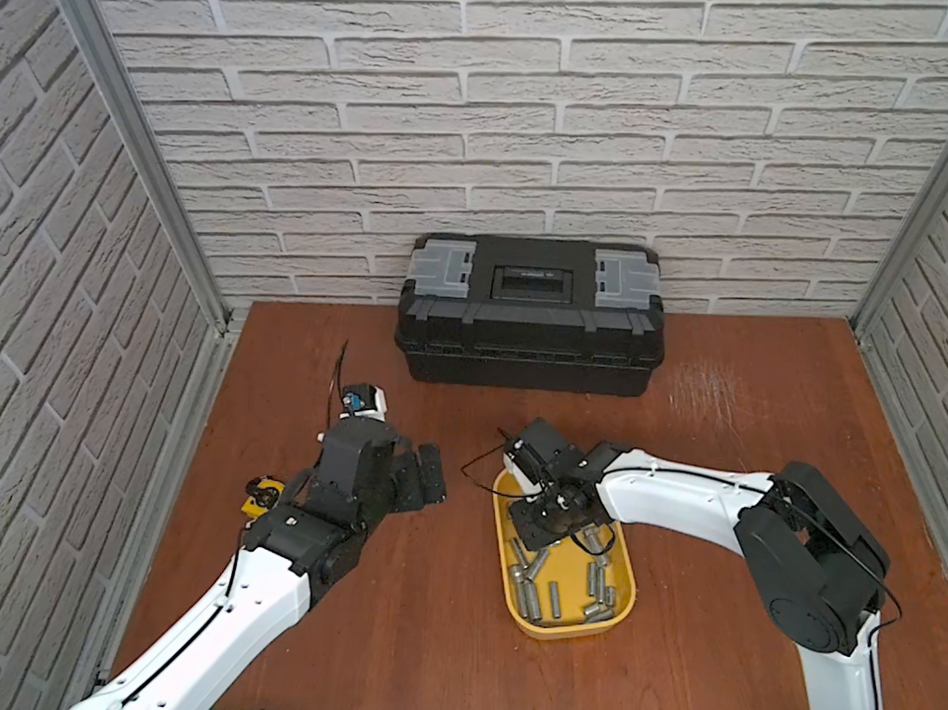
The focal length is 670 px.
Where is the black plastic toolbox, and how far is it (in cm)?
(487, 312), 100.5 cm
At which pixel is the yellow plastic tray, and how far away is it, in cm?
(556, 589), 90.5 cm
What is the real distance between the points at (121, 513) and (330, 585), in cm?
55.5
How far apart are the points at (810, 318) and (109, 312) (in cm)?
115.8
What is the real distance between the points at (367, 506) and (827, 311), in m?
0.996
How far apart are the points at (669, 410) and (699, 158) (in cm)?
39.7
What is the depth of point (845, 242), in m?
1.150
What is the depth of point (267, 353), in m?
1.177
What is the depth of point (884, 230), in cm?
112.9
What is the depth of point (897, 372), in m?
1.175
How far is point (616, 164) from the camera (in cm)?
104.0
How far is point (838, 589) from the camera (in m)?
0.524
